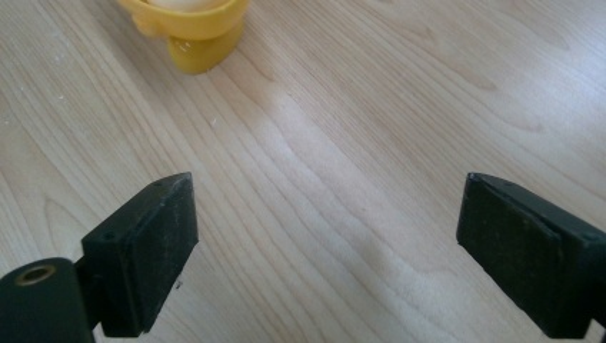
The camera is 151 mm above the table.
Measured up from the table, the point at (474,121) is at 0 mm.
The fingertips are 42 mm off the table.
